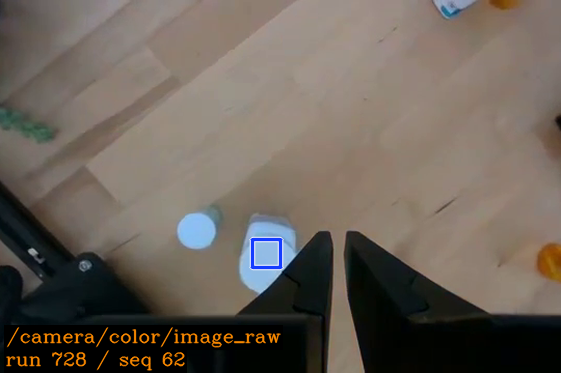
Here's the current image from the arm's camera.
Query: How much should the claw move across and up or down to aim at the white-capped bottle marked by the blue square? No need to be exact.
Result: Needs 4 cm left and 6 cm down to point at the white-capped bottle marked by the blue square.
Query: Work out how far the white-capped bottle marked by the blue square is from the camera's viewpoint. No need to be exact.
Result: Estimated at 23 cm.
